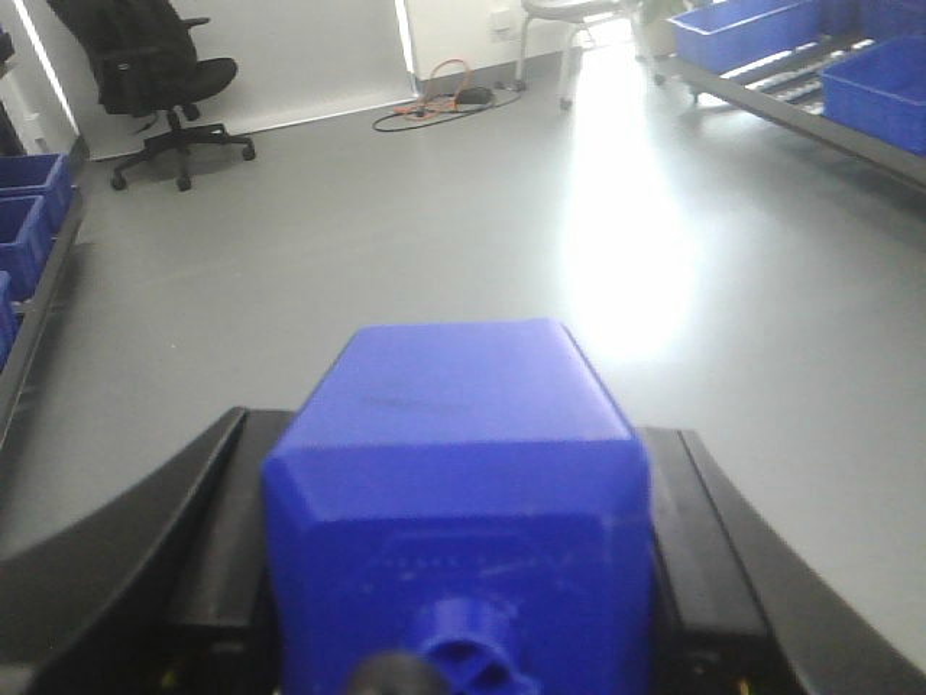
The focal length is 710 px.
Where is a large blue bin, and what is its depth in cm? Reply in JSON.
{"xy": [457, 481], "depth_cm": 7.8}
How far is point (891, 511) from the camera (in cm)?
122.3
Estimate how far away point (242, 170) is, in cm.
327.1
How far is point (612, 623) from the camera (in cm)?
7.9
